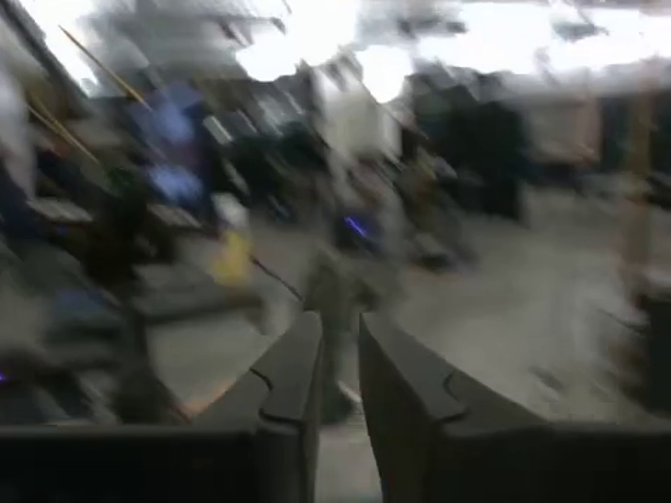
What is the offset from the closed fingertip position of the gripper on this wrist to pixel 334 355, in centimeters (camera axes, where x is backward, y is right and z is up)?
(-47.4, -0.4, -11.5)

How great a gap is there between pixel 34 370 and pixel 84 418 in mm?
202

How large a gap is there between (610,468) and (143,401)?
783 mm

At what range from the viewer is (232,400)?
63 millimetres

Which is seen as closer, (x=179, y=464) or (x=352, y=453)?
(x=179, y=464)

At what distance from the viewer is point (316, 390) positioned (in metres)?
0.070

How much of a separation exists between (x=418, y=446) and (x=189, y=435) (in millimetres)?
47

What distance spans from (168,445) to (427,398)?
1.74 inches

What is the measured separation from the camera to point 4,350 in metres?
0.956

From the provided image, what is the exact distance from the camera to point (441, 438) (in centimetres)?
6.3

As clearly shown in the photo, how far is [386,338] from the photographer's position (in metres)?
0.090

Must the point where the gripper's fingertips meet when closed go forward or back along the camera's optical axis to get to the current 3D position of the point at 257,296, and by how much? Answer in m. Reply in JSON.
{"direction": "forward", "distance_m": 1.038}

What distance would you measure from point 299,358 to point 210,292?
1.092 meters

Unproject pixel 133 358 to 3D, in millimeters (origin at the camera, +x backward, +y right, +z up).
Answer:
(-700, -325, -172)

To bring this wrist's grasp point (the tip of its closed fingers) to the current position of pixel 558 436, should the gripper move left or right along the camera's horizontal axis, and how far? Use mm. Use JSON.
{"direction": "right", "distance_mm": 18}

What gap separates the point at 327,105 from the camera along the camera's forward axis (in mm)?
3427

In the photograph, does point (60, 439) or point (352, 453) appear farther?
point (352, 453)

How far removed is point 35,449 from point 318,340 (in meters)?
0.057

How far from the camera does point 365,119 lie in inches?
137.34

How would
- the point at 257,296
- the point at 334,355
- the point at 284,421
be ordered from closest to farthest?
the point at 284,421, the point at 334,355, the point at 257,296

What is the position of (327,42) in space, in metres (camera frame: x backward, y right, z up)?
(-3.448, -0.066, 1.587)

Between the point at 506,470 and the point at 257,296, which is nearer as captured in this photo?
the point at 506,470

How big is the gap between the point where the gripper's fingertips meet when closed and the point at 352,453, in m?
0.540

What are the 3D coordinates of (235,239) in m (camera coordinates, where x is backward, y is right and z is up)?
(-1.241, -0.280, 0.033)

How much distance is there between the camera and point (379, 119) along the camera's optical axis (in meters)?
3.511

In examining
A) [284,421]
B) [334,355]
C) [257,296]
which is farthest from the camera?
[257,296]

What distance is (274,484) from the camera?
3.6 centimetres
